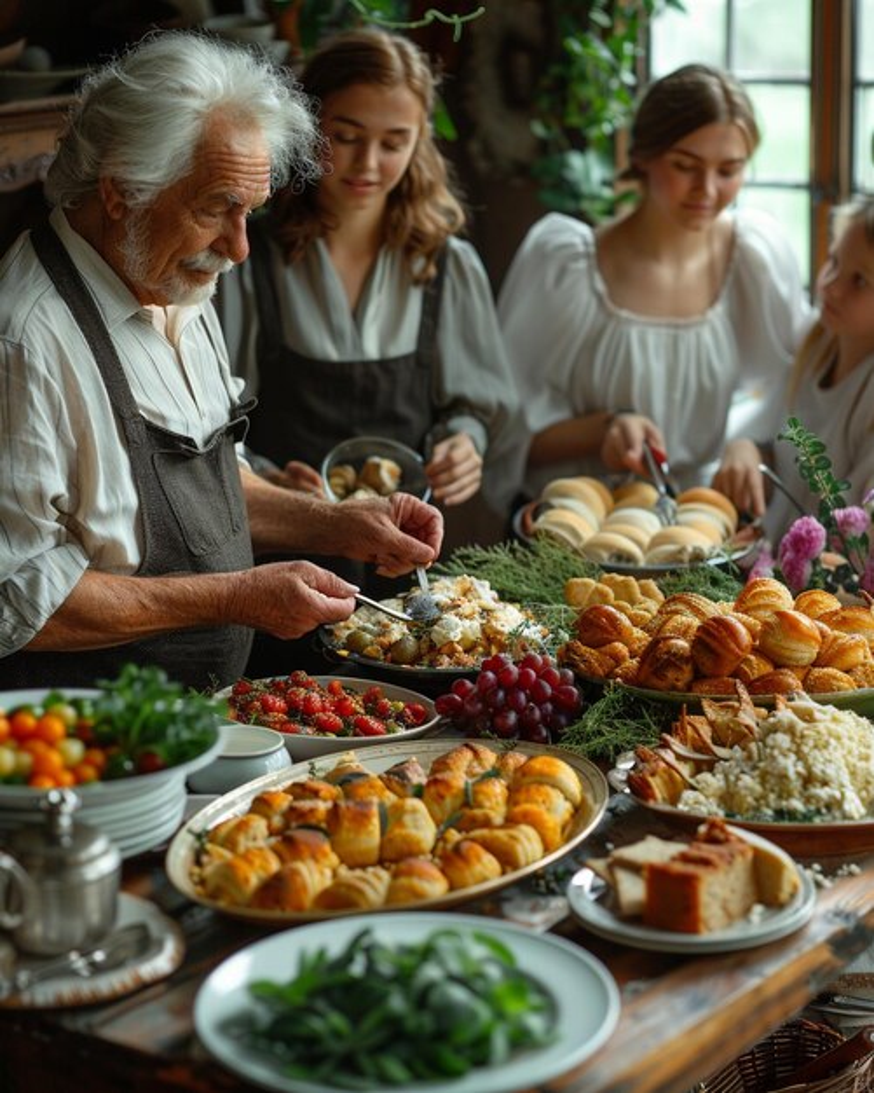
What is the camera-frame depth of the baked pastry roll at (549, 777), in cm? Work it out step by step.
Edge pixels: (513, 774), (582, 793)
Real size parallel to the image plane ≈ 9.6 cm
Size in the image = √((582 − 513)² + (793 − 774)²) = 72 px
Focal length ≈ 1530 px
Distance from the camera = focal length × real size / size in the image = 1530 × 9.6 / 72 = 204.0 cm
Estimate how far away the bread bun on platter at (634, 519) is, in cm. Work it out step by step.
Edge pixels: (609, 514), (660, 528)
Real size parallel to the image plane ≈ 12.3 cm
Size in the image = √((660 − 609)² + (528 − 514)²) = 53 px
Distance from the camera = focal length × real size / size in the image = 1530 × 12.3 / 53 = 355.1 cm
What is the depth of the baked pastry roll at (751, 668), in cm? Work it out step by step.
Edge pixels: (765, 657), (742, 682)
Real size parallel to the image plane ≈ 5.3 cm
Size in the image = √((765 − 742)² + (682 − 657)²) = 34 px
Distance from the camera = focal length × real size / size in the image = 1530 × 5.3 / 34 = 238.5 cm
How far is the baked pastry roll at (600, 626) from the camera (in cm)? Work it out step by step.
Edge pixels: (574, 626), (632, 626)
Real size parallel to the image plane ≈ 9.7 cm
Size in the image = 632 − 574 = 58 px
Distance from the camera = focal length × real size / size in the image = 1530 × 9.7 / 58 = 255.9 cm
